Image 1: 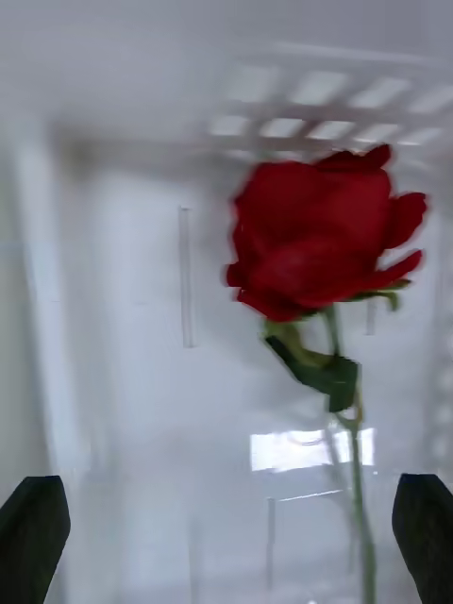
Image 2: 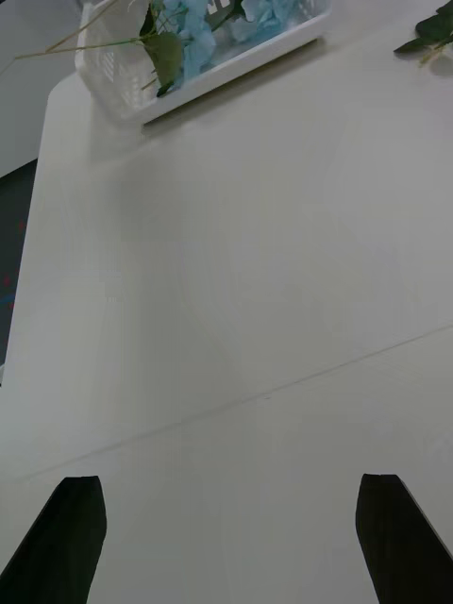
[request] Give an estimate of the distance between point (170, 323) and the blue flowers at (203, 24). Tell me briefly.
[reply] That's roughly 46.4 cm.
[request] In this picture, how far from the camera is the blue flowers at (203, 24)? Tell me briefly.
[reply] Around 54.0 cm.
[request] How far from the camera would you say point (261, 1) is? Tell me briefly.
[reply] Point (261, 1) sits about 54.1 cm away.
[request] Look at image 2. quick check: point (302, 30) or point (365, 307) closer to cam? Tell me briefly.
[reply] Looks like point (365, 307).
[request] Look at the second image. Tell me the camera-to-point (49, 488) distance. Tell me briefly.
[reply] I'd say 32.5 cm.
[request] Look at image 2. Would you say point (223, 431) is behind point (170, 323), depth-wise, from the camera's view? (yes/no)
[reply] No.
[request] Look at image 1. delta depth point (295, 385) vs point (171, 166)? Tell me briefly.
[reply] 3.5 cm, approximately.
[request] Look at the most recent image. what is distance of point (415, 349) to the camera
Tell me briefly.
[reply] Roughly 27.0 cm from the viewpoint.
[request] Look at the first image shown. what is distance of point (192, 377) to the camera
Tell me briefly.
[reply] It's 20.6 cm away.
